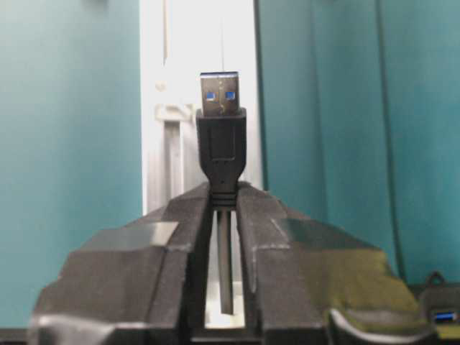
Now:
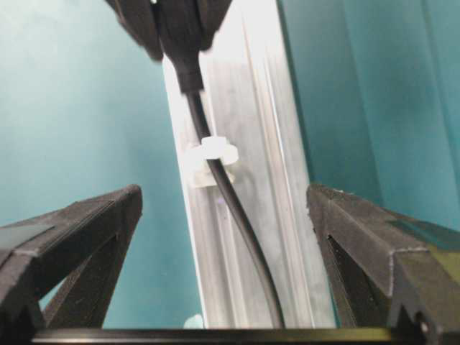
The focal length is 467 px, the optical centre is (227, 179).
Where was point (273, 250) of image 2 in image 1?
hidden
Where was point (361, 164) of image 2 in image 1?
[310, 129]
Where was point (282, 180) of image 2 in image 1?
hidden
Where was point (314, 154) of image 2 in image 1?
[269, 112]
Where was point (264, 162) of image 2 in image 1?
hidden
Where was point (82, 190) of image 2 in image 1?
[42, 108]
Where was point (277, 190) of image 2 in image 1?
hidden
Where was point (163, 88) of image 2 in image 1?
[137, 26]
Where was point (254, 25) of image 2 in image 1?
out of view
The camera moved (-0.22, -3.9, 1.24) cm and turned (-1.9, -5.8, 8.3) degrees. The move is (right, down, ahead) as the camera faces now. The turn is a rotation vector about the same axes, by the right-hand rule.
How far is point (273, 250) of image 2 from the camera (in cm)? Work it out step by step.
In image 1: hidden, so can't triangulate
Depth by eye: about 23.5 cm
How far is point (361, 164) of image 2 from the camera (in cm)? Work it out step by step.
In image 1: (310, 129)
Lens distortion: small
With the camera's turn undone = (310, 129) rotated by (1.9, 5.8, -8.3) degrees = (351, 97)
Parallax in y = 97 - 164 = -67 px
Pixels from centre = 97 - 179 = -82 px
Depth = (focal length * move down - pixels from centre * move ahead) / parallax = (467 * (-3.9) - (-82) * 1.24) / (-67) = (-1821.3 - (-101.68)) / (-67) = -1719.62 / (-67) = 25.7 cm
